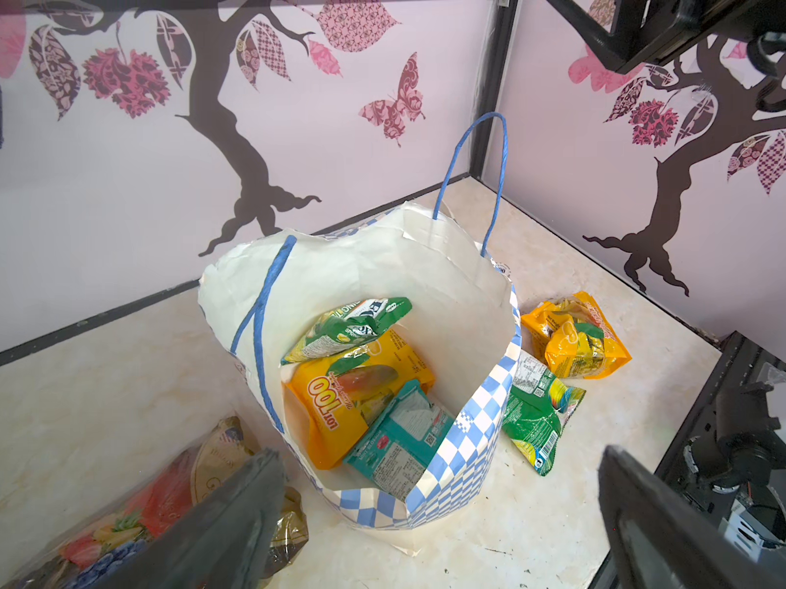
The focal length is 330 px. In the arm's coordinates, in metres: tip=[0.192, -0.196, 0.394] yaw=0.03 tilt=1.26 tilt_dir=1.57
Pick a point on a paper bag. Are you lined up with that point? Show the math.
Paper bag: pixel (471, 459)
Where the gripper would land, going straight down: below the image
Error right in the image ≈ 0.037 m
Error up in the image ≈ 0.051 m
Image right, in the arm's axes = (cos(yaw), sin(yaw)) = (cos(0.03), sin(0.03)) = (1.000, 0.030)
Image up, in the arm's axes = (-sin(yaw), cos(yaw)) = (-0.030, 1.000)
Move = error right · image right + error up · image up = 0.037 · (1.000, 0.030) + 0.051 · (-0.030, 1.000) = (0.035, 0.052) m
Target = tip + move = (0.192, -0.196) + (0.035, 0.052) = (0.227, -0.144) m
Distance to move = √(0.035² + 0.052²) = 0.063 m
Lined up (within 0.02 m)? 0.063 ≥ 0.02, so no
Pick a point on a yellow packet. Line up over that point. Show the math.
Yellow packet: pixel (357, 392)
Where the gripper would land, going straight down: below the image
Error right in the image ≈ -0.079 m
Error up in the image ≈ 0.192 m
Image right, in the arm's axes = (cos(yaw), sin(yaw)) = (cos(0.03), sin(0.03)) = (1.000, 0.030)
Image up, in the arm's axes = (-sin(yaw), cos(yaw)) = (-0.030, 1.000)
Move = error right · image right + error up · image up = -0.079 · (1.000, 0.030) + 0.192 · (-0.030, 1.000) = (-0.085, 0.190) m
Target = tip + move = (0.192, -0.196) + (-0.085, 0.190) = (0.107, -0.006) m
Distance to move = √((-0.085)² + 0.190²) = 0.208 m
Lined up before the move (within 0.02 m)? 0.208 ≥ 0.02, so no
